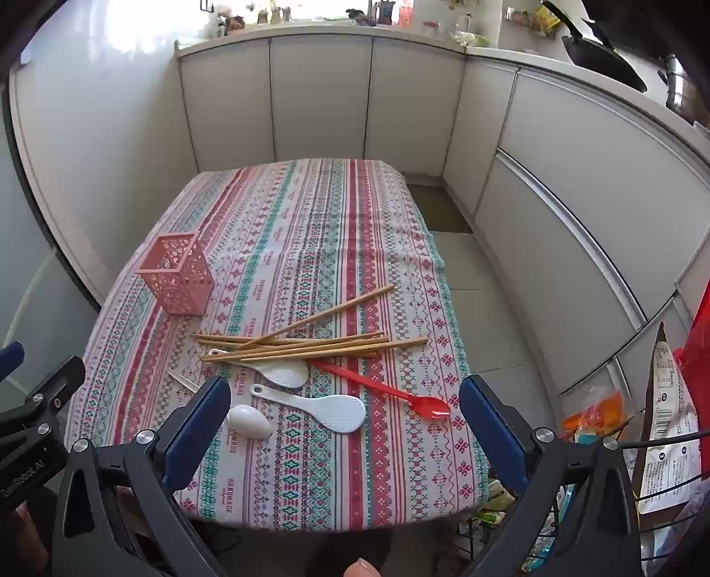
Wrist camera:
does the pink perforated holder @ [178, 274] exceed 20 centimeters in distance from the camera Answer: Yes
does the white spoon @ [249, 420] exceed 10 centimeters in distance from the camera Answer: Yes
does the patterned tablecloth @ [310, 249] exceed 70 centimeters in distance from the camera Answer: No
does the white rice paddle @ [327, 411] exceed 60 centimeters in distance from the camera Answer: No
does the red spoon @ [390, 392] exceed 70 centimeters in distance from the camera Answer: No
